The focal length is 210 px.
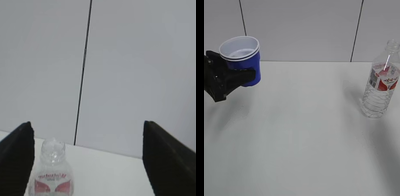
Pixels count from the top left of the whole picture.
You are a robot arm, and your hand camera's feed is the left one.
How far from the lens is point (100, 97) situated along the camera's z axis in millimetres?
518

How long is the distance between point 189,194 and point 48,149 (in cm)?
21.2

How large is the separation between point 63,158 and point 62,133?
1.031 feet

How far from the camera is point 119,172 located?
20.98 inches

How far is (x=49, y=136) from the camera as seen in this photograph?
590mm

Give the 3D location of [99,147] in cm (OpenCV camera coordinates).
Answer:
(0.3, 13.4, 58.7)

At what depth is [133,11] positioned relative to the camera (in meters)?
0.42

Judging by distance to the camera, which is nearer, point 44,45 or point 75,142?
point 44,45

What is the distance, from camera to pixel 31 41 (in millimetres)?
473

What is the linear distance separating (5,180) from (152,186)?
0.229 ft

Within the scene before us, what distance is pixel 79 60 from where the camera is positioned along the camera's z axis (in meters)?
0.48

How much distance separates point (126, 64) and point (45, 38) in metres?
0.19

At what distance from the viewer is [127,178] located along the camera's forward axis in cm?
52.2

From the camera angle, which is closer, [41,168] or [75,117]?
[41,168]

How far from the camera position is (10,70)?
1.679 feet

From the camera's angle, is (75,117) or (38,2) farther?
(75,117)

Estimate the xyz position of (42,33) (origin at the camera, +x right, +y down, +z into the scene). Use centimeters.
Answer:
(-12.2, -14.2, 46.2)
